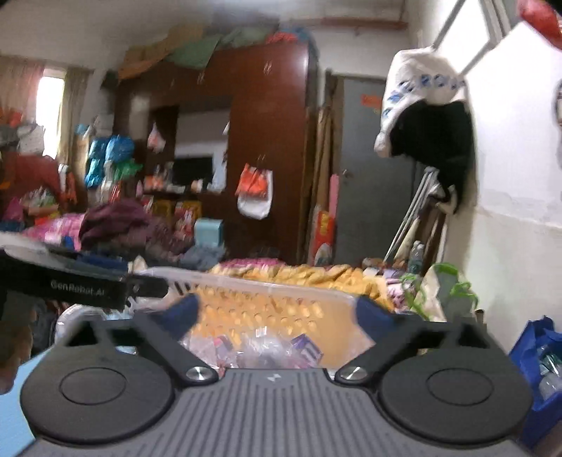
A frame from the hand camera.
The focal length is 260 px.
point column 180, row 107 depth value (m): 2.74
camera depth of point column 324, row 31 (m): 2.40
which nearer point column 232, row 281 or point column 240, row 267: point column 232, row 281
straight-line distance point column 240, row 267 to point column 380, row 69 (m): 2.60
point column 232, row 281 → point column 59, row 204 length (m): 3.23
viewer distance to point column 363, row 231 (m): 2.58
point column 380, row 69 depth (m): 2.33
